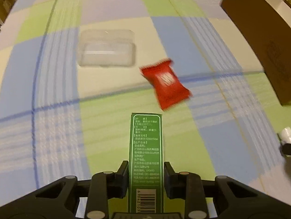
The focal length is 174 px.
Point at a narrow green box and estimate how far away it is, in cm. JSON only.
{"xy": [146, 154], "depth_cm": 13.5}
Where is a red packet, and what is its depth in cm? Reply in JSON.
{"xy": [166, 83], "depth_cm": 22.8}
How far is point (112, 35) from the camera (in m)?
0.279
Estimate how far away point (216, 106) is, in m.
0.248
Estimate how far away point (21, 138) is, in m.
0.191
